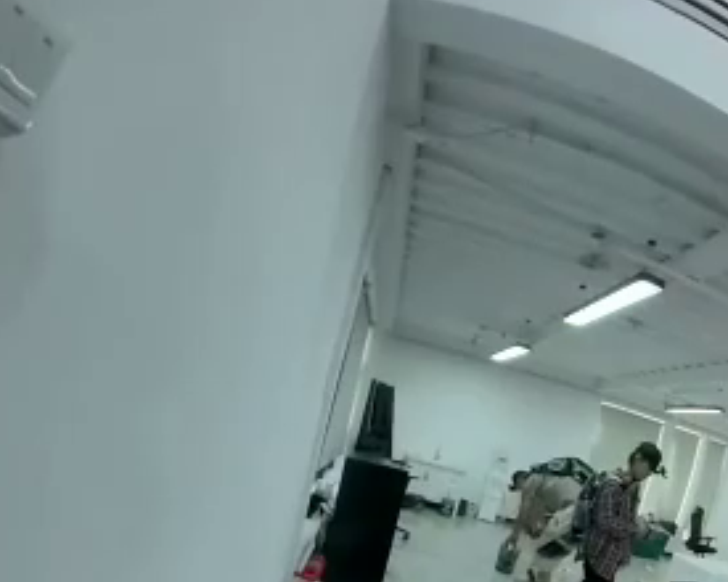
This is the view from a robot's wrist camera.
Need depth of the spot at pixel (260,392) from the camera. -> Roughly 38.3 inches
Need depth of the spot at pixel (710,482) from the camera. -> Roughly 160.0 inches
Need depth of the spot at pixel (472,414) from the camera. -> Roughly 200.0 inches
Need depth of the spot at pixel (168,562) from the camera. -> Roughly 21.6 inches
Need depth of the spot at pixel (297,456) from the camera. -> Roughly 61.2 inches
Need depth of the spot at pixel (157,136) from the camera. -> Roughly 17.7 inches
